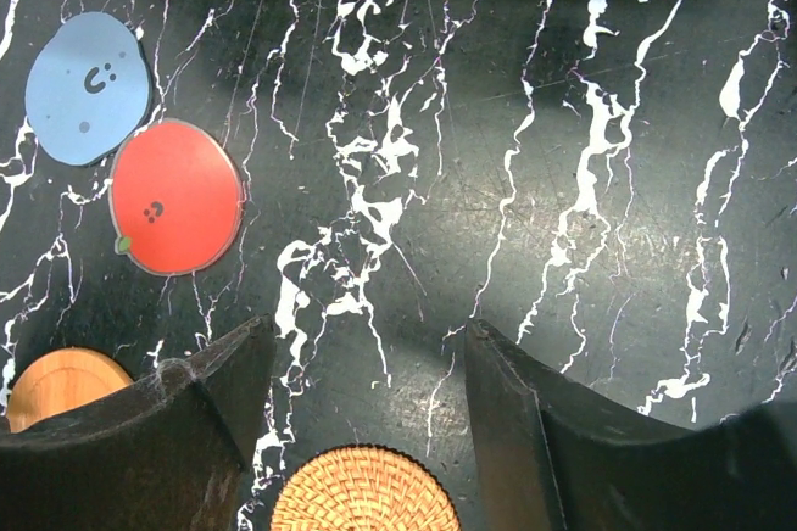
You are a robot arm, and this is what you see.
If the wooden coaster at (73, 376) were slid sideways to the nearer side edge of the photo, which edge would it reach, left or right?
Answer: Left
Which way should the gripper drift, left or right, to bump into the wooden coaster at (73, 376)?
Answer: Left
